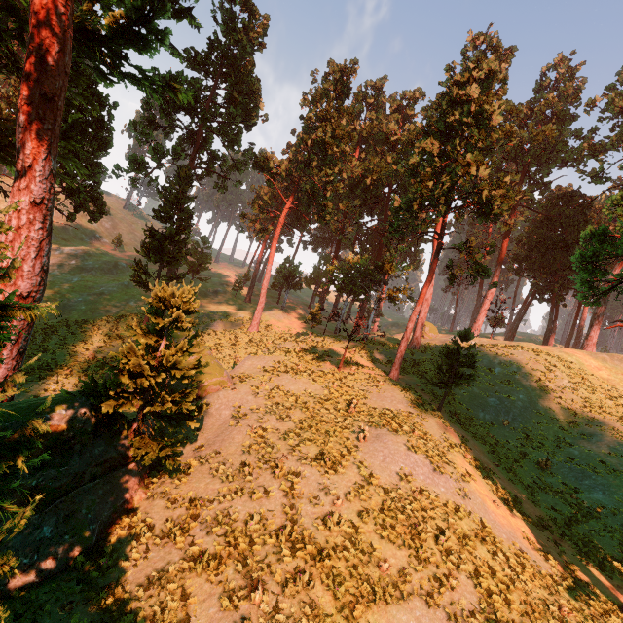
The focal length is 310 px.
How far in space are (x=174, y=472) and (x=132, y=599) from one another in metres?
4.94

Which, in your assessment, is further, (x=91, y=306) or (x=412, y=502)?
(x=91, y=306)

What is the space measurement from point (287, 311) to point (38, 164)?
37.7 metres

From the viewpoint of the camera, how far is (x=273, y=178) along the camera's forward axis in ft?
116

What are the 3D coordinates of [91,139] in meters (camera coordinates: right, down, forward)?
(-20.55, -16.01, 29.03)

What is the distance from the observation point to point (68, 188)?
27969mm

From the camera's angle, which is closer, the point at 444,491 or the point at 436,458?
the point at 444,491

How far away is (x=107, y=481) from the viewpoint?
11.5 metres

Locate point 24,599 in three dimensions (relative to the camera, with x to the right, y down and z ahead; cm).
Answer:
(-835, 838, 907)

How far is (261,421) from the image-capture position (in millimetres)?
16094

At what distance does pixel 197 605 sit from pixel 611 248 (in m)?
18.9

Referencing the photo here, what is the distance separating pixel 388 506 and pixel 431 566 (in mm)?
2113

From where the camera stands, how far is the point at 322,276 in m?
60.9

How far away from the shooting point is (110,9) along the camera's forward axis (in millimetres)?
21078

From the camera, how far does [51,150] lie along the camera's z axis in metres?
11.2

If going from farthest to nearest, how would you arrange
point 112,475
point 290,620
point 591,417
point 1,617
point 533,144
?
point 533,144 > point 591,417 > point 112,475 > point 290,620 > point 1,617

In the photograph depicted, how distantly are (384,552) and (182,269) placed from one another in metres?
62.1

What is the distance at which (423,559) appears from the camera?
1045cm

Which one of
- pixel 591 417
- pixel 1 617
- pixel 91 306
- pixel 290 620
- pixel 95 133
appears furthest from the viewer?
pixel 91 306

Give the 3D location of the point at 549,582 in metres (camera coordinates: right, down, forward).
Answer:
(8.77, 9.99, 11.48)

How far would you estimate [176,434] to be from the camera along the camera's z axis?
53.6 ft

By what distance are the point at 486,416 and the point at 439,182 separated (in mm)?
17792

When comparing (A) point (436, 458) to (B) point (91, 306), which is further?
(B) point (91, 306)
